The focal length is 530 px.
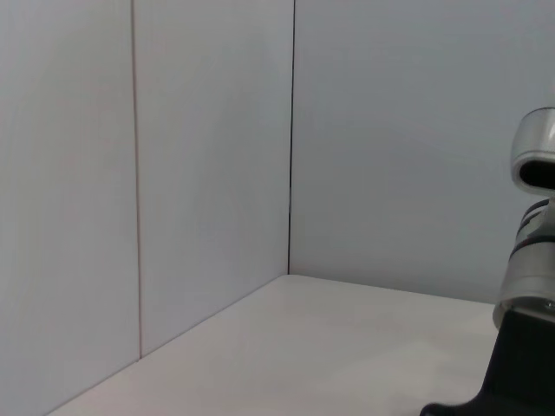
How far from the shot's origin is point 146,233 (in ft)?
1.81

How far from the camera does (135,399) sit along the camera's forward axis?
48.8cm

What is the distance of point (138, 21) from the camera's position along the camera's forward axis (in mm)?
509

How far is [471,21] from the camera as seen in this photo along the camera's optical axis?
75.6 centimetres

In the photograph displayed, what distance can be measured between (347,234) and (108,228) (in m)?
0.46

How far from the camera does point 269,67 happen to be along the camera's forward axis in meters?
0.78

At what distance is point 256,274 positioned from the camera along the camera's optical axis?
0.81 meters

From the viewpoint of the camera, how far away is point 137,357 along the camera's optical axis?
0.56 metres

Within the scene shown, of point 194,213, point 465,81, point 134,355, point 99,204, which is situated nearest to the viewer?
point 99,204

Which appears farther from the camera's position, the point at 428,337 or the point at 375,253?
the point at 375,253

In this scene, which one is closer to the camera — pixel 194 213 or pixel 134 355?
pixel 134 355

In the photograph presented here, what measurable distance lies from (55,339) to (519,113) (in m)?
0.66

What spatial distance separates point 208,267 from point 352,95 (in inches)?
14.38

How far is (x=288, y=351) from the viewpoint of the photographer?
59.9 centimetres

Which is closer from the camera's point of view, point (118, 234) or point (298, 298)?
point (118, 234)

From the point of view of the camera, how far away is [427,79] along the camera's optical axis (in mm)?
788

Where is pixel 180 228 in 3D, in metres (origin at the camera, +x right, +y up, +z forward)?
(-0.105, -0.021, 0.608)

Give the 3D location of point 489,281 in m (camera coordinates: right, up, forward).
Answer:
(0.326, -0.106, 0.797)

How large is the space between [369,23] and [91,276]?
0.57m

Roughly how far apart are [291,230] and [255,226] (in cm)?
13.5

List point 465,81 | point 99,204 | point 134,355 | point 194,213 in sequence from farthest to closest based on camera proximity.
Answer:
point 465,81
point 194,213
point 134,355
point 99,204

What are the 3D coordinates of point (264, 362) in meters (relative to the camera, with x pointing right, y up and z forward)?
(-0.007, -0.164, 0.570)

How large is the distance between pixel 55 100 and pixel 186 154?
7.69 inches
